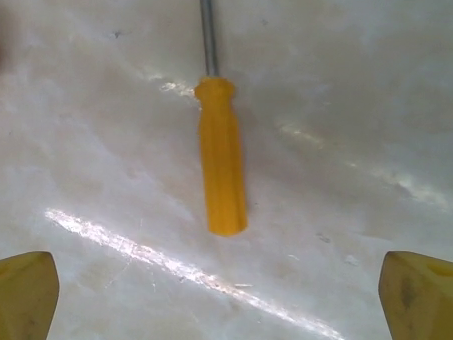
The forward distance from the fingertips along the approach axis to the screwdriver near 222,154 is 8.0 centimetres.
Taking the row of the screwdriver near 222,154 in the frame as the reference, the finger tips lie below it.
